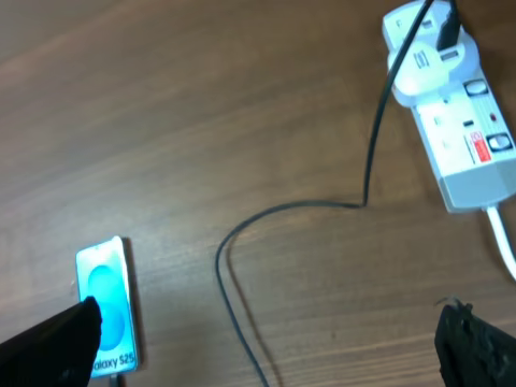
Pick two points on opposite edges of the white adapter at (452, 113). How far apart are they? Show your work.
True size ≈ 16.4 cm
Edge pixels: (419, 30), (489, 206)
Size in pixels = √((489 − 419)² + (206 − 30)²) = 189 px
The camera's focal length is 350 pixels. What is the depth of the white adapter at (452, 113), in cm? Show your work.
Depth = focal length × true size ÷ size in pixels = 350 × 16.4 ÷ 189 = 30.4 cm
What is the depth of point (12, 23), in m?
0.50
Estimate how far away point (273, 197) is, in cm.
36.9
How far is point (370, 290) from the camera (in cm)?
32.0
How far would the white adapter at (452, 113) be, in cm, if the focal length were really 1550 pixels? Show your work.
Depth = focal length × true size ÷ size in pixels = 1550 × 16.4 ÷ 189 = 134.5 cm
